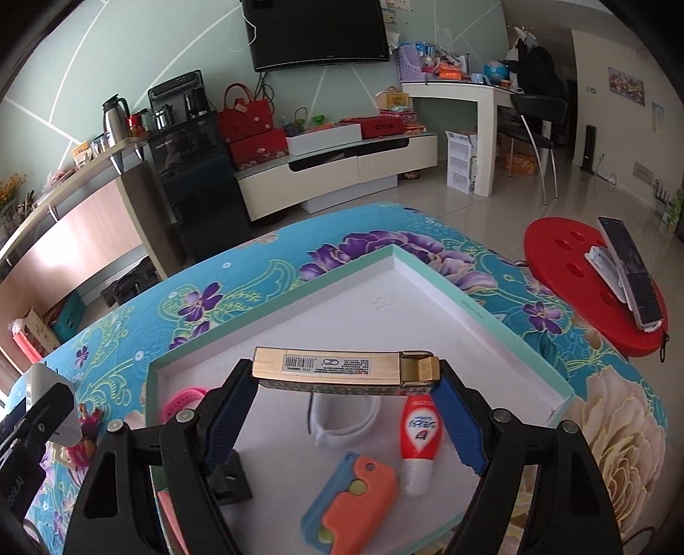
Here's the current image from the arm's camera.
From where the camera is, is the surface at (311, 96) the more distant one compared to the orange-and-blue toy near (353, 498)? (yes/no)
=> Yes
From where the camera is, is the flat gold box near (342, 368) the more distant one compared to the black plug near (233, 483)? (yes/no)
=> No
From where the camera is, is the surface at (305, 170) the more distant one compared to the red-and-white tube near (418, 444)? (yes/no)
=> Yes
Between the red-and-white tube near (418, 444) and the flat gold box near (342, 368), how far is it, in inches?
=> 3.3 inches
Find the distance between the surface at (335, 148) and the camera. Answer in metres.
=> 1.250 metres
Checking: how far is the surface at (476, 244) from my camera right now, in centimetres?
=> 31.6 centimetres
